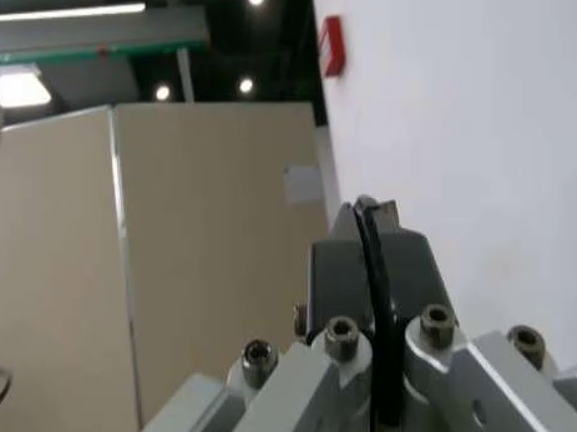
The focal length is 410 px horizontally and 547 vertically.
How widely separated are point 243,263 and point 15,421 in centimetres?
134.5

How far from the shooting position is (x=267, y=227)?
2.605 metres

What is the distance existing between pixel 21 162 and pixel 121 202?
1.888ft

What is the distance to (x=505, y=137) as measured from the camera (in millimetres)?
463

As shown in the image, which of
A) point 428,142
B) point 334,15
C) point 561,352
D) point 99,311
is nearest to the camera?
point 561,352

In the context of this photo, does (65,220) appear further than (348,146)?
Yes

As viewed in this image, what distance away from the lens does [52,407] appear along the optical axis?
2.237 m

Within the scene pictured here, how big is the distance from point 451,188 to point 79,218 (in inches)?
90.17

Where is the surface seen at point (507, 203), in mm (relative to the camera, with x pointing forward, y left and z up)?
(472, -267, 11)

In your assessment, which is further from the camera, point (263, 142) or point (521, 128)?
point (263, 142)

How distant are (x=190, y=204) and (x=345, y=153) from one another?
1.653 meters

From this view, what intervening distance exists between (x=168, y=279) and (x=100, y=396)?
0.585m

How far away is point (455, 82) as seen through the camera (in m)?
0.543

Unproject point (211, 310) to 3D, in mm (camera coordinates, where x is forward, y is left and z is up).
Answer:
(2418, 452, -419)

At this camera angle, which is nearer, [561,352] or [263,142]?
[561,352]

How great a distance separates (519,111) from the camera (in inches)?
17.13

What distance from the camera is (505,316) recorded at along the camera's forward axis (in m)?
0.503

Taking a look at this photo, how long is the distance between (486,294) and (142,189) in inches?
87.78

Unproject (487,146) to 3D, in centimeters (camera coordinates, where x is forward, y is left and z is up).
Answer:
(49.5, -25.3, 6.6)

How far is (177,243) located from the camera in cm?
244.4

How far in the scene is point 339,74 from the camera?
99.2cm

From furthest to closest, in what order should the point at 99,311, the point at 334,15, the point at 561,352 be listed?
1. the point at 99,311
2. the point at 334,15
3. the point at 561,352

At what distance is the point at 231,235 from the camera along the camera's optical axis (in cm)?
253.3
